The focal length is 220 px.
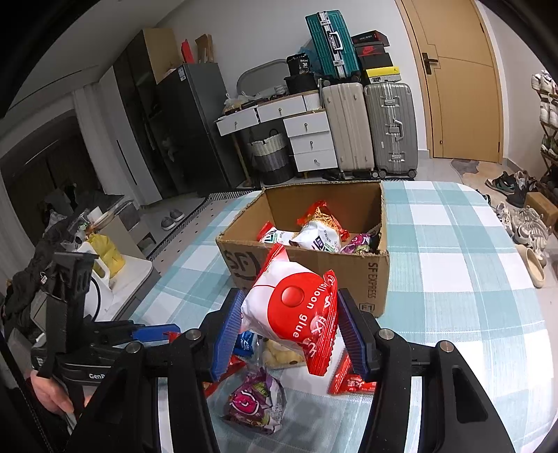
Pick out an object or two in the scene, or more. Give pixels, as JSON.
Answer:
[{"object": "door", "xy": [460, 80]}]

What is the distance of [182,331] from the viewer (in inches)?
10.99

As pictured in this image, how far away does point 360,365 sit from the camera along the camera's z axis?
0.064m

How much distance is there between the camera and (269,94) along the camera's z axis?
63.16 inches

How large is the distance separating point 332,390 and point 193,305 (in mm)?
255

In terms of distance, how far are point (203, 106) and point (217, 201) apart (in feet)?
3.148

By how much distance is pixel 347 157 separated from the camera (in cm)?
153.2

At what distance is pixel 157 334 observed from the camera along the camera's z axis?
20.2 cm

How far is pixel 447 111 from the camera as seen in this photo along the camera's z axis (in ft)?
4.236

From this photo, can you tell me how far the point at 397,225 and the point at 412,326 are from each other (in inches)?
7.76

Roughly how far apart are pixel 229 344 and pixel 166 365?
3.0cm

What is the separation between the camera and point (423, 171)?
1.454 m

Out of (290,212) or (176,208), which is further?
(176,208)

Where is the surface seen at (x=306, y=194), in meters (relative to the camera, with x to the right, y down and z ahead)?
(0.027, -0.074, 0.332)

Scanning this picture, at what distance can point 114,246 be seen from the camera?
70.6 centimetres

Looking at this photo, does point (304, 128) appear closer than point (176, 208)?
Yes

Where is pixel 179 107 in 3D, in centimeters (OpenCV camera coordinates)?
(-106.4, -130.8, 158.0)

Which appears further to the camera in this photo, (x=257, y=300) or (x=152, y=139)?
(x=152, y=139)
